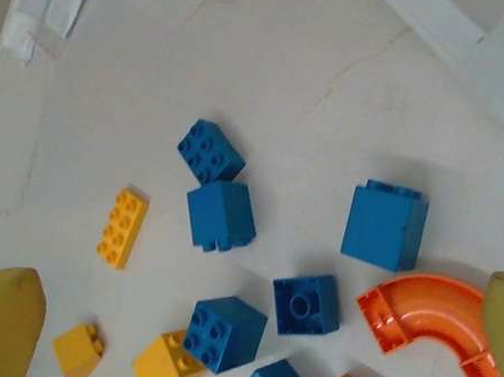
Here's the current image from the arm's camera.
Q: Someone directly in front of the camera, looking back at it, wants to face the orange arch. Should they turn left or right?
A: Left.
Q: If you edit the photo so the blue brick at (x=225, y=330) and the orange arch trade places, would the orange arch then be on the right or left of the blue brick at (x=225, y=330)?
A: Left.
